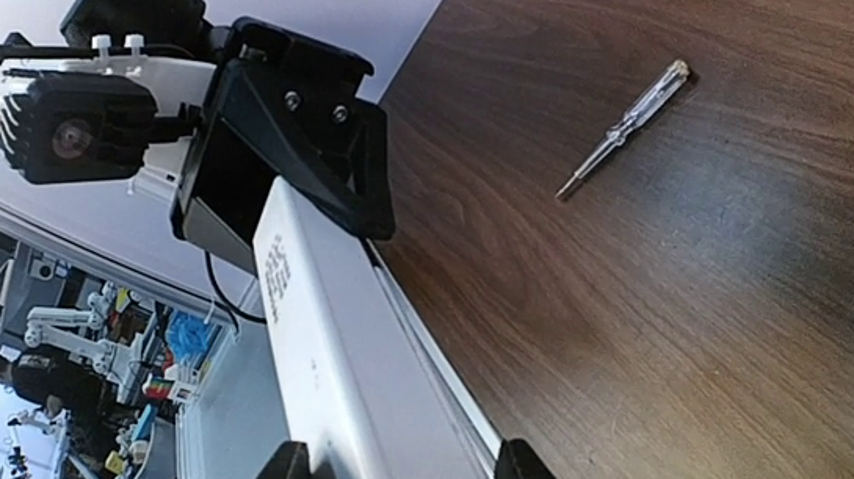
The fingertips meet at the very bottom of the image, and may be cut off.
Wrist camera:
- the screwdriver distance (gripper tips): 30.4 cm
